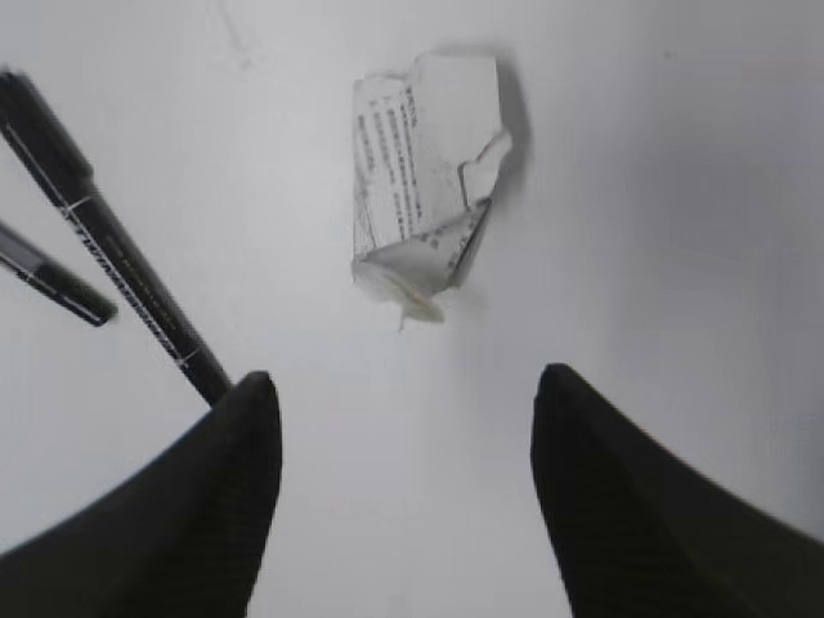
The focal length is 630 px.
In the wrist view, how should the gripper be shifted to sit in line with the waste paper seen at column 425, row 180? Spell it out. Right: zero inches / up: one inch
